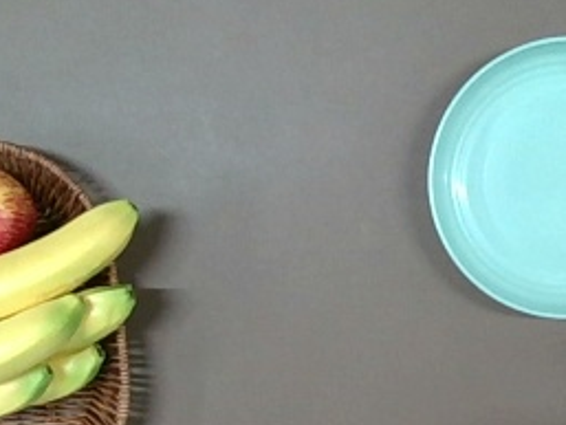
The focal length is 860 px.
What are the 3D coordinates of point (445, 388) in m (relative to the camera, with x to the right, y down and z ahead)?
(0.123, 0.134, 0.630)

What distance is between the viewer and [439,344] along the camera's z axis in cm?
63.1

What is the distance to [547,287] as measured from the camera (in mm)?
605

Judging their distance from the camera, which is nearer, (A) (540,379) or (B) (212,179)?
(A) (540,379)

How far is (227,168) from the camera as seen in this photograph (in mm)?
662

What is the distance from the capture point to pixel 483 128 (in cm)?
61.7

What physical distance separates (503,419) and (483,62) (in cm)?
26.7

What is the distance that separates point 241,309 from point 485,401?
19.9 centimetres

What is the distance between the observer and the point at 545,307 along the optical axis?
1.959 ft

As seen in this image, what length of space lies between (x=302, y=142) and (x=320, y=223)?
62mm

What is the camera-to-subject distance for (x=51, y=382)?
2.045ft

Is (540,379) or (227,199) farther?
(227,199)

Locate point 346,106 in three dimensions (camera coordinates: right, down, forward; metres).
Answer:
(0.049, -0.077, 0.645)

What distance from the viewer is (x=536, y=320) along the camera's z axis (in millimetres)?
617

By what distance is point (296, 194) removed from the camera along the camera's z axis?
652 millimetres

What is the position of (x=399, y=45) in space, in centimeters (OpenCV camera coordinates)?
(8.7, -12.1, 63.7)

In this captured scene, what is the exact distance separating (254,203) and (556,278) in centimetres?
23.2

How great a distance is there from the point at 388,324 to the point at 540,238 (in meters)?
0.130

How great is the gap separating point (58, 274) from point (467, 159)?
0.297 meters

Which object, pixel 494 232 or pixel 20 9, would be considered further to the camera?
pixel 20 9

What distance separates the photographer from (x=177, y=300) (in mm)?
669
